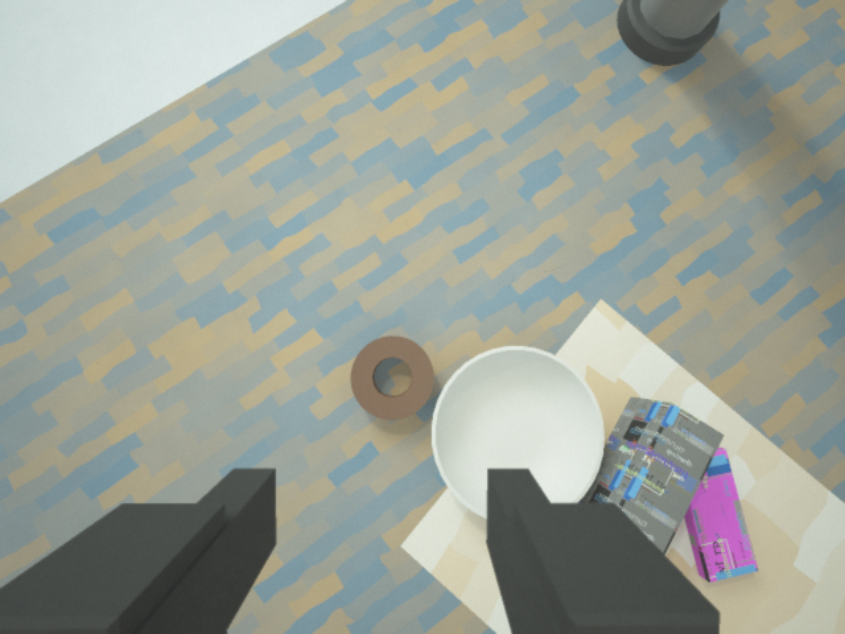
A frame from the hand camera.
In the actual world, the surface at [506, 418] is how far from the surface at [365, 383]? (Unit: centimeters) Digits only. 12.2
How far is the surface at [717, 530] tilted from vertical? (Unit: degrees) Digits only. 90
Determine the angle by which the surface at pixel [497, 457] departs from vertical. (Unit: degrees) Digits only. 90
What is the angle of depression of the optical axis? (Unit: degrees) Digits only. 83
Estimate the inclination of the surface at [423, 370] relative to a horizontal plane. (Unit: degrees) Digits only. 0
